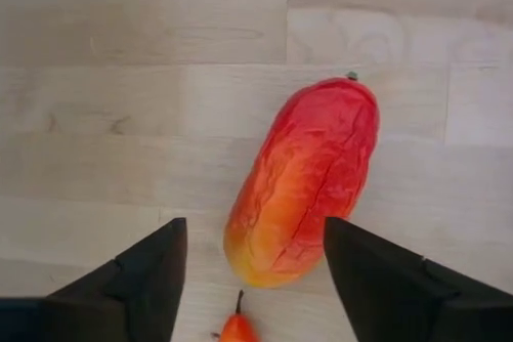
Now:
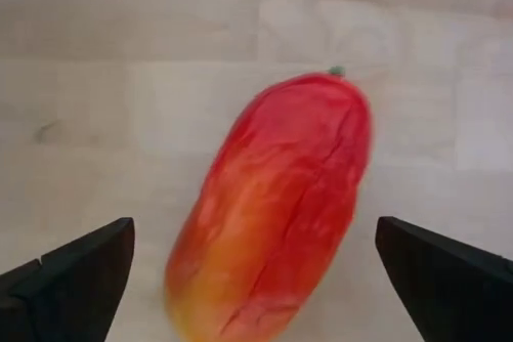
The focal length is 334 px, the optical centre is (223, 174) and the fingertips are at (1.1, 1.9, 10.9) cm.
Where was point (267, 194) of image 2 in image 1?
[304, 168]
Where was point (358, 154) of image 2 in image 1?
[368, 138]
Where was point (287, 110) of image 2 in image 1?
[316, 107]
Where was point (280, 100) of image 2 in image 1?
[311, 100]
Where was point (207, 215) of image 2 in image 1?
[260, 184]
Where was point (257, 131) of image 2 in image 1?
[295, 123]
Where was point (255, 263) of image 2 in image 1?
[296, 216]
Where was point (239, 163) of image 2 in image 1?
[282, 146]
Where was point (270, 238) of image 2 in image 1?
[307, 198]
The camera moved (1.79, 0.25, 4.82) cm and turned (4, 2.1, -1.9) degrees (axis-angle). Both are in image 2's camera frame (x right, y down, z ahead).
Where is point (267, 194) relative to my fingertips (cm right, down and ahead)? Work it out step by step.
In image 1: (304, 168)
Lens distortion: small
Without the rotation = (304, 168) rotated by (-4, -2.1, 1.9) degrees = (291, 194)
Shift in x = 291 − 267 = 24 px
Pixels from centre = 291 − 223 = 68 px
Depth = (focal length × move right − pixels from centre × move ahead) / shift = (334 × 1.79 − 68 × 4.82) / 24 = (597.86 − 327.76) / 24 = 270.1 / 24 = 11.3 cm
Right of the camera = (x − centre x) × depth / focal length = (267 − 223) × 11.3 / 334 = 1.5 cm
Down from the camera = (y − centre y) × depth / focal length = (194 − 174) × 11.3 / 334 = 0.7 cm
From the fingertips = (right, down, depth) − fingertips = (1.5, 0.7, 11.3) − (1.1, 1.9, 10.9) = (0.4, -1.2, 0.4) cm
Between the fingers? maybe
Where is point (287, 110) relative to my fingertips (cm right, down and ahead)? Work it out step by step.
In image 1: (316, 107)
Lens distortion: small
Without the rotation = (316, 107) rotated by (-4, -2.1, 1.9) degrees = (304, 134)
Shift in y = 134 − 110 = 24 px
Pixels from centre = 134 − 174 = -40 px
Depth = (focal length × move down − pixels from centre × move ahead) / shift = (334 × 0.25 − (-40) × 4.82) / 24 = (83.5 − (-192.8)) / 24 = 276.3 / 24 = 11.5 cm
Right of the camera = (x − centre x) × depth / focal length = (287 − 223) × 11.5 / 334 = 2.2 cm
Down from the camera = (y − centre y) × depth / focal length = (110 − 174) × 11.5 / 334 = -2.2 cm
From the fingertips = (right, down, depth) − fingertips = (2.2, -2.2, 11.5) − (1.1, 1.9, 10.9) = (1.1, -4.1, 0.6) cm
Between the fingers? no
